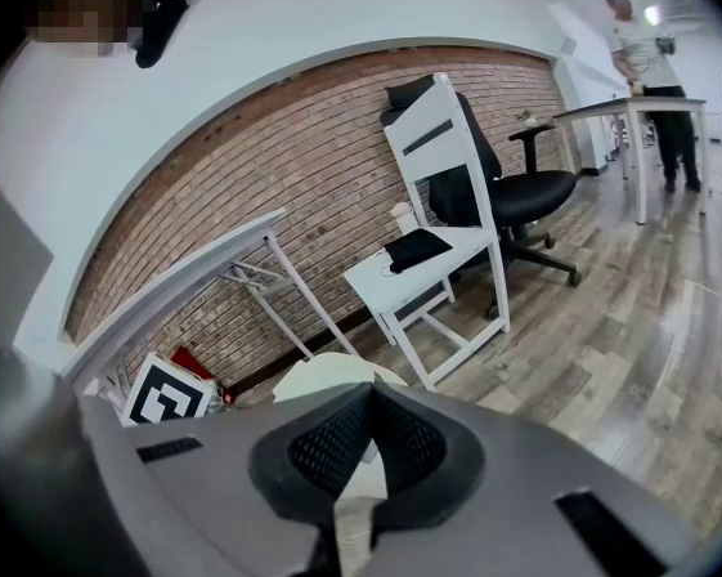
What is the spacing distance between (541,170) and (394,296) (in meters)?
1.877

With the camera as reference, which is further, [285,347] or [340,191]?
[285,347]

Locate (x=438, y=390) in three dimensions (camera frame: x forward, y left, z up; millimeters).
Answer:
(580, -257, -350)

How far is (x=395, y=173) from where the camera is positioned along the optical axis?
94.6 cm

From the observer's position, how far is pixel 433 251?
0.472m

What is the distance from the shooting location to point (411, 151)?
616 millimetres

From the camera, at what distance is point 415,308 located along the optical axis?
40.48 inches

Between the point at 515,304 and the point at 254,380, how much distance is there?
1.543 metres

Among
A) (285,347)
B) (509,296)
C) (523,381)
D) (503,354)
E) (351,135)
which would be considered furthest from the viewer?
(285,347)

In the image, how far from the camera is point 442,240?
1.641ft

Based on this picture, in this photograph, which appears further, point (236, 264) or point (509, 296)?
point (509, 296)

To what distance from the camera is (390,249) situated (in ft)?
2.017

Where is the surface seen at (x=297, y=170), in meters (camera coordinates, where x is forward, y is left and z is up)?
(0.858, 0.320, 0.579)

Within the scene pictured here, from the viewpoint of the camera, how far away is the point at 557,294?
57.1cm

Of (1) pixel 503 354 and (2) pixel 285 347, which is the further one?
(2) pixel 285 347

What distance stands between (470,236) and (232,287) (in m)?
1.127

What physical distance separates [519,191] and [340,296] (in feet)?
3.238

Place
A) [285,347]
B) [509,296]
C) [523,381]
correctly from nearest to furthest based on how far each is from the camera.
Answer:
1. [523,381]
2. [509,296]
3. [285,347]

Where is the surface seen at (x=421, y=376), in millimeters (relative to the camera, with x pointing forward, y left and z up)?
(537, -179, -268)

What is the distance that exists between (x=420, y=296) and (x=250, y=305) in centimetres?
96.7

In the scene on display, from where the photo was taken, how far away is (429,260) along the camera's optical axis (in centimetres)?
47.1

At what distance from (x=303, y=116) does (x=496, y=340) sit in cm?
133.0

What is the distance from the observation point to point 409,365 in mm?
743
